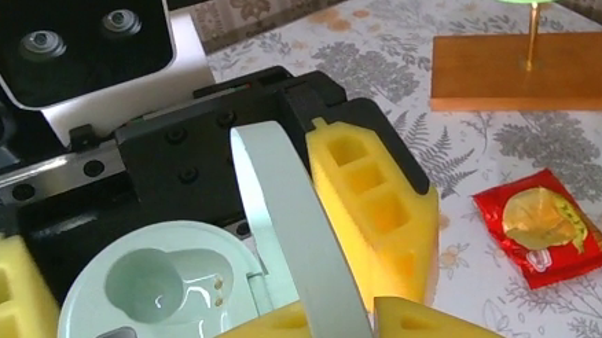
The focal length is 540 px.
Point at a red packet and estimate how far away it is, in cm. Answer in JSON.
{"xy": [542, 230], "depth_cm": 42.6}
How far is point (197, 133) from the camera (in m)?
0.165
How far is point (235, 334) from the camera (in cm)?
7.6
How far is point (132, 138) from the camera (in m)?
0.155
